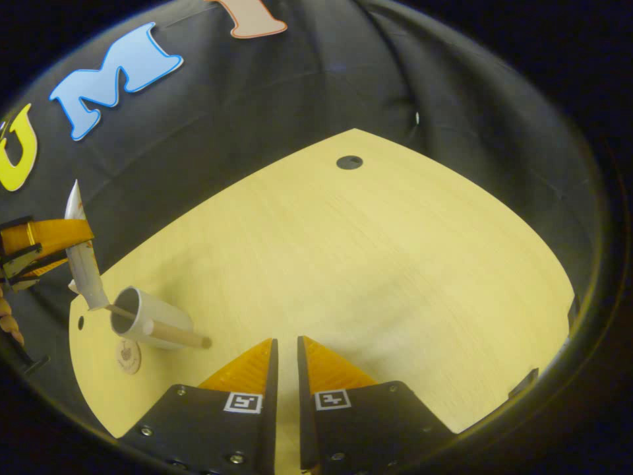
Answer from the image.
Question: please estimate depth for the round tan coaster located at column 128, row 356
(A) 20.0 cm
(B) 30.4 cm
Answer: A

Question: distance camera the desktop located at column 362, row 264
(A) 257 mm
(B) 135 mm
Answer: A

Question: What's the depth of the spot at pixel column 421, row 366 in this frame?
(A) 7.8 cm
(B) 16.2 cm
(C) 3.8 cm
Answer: B

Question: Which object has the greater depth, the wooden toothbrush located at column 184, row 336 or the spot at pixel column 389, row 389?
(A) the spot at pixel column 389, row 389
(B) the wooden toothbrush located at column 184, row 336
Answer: B

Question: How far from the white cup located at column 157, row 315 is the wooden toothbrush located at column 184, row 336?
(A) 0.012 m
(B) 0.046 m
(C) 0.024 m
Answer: B

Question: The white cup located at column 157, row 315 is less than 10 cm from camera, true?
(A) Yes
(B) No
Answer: B

